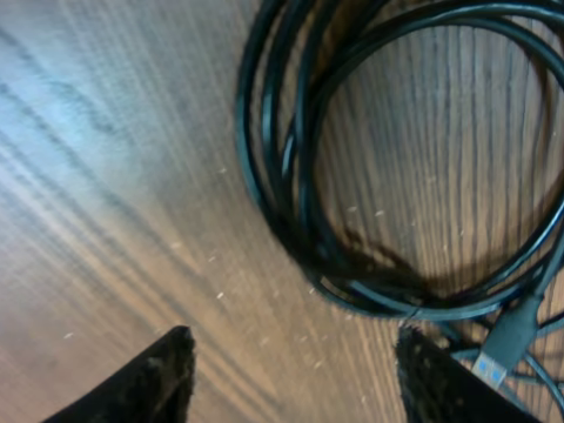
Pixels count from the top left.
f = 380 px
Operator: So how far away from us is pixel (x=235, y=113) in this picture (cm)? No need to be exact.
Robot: ~13 cm
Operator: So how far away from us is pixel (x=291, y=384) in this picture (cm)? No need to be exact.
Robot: ~21 cm
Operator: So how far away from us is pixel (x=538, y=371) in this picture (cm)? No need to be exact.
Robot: ~19 cm
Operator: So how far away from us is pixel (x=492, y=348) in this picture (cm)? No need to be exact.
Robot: ~15 cm
